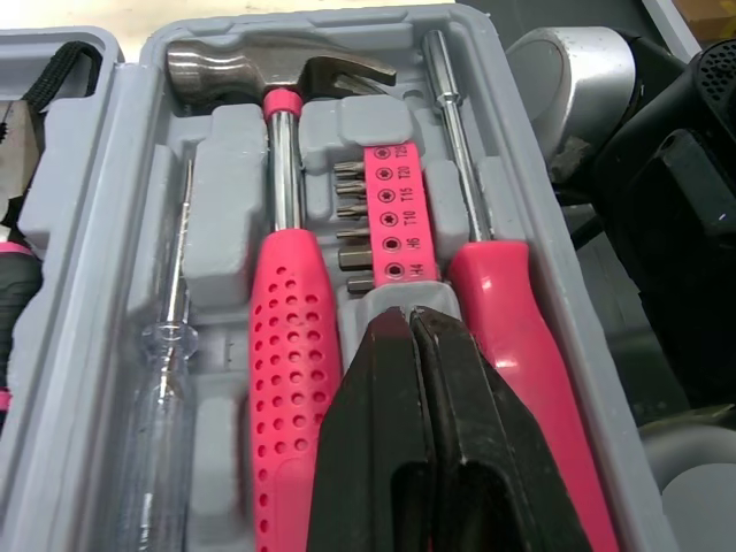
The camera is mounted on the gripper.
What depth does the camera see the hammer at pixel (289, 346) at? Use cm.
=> about 9.8 centimetres
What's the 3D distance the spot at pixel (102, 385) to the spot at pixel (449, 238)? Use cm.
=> about 8.5 centimetres
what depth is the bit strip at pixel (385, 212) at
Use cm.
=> about 11.7 centimetres
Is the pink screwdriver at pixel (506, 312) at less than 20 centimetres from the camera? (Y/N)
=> Y
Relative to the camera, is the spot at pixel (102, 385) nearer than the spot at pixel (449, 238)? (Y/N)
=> Y
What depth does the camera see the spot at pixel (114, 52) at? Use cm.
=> about 14.2 centimetres
